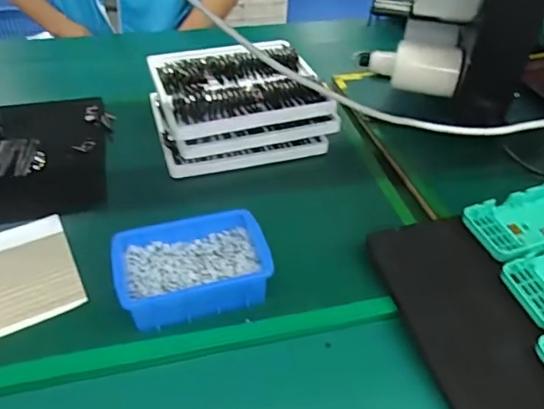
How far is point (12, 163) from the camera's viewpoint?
2.082ft

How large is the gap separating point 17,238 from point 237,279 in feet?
0.905

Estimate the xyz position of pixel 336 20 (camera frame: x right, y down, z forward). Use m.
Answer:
(0.236, -0.675, 1.818)

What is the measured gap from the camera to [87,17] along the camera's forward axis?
1.116m

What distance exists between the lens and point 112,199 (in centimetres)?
63.0

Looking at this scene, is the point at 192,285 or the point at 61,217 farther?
the point at 61,217

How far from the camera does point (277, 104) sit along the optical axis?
671 millimetres

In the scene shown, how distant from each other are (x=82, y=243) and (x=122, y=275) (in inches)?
4.76

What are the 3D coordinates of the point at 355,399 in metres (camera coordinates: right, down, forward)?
(0.079, 0.184, 0.468)

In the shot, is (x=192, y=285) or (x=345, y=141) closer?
(x=192, y=285)

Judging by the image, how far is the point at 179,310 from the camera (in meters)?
0.479

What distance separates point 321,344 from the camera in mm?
499

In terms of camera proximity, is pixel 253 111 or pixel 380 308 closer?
pixel 380 308

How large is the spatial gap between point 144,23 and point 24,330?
83.3 centimetres

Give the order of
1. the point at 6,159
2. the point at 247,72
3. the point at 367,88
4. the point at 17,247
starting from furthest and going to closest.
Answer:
the point at 367,88
the point at 247,72
the point at 6,159
the point at 17,247

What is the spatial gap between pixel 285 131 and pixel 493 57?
0.979 ft

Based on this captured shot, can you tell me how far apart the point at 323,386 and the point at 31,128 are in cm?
53.0

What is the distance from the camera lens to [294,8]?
1.840 m

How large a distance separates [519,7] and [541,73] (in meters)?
0.258

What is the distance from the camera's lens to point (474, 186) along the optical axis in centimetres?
70.3

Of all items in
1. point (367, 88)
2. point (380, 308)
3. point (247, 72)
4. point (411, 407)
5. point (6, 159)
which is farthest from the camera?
point (367, 88)

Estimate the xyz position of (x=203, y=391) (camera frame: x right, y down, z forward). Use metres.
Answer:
(-0.069, 0.188, 0.497)

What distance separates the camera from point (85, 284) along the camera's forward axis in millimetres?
521
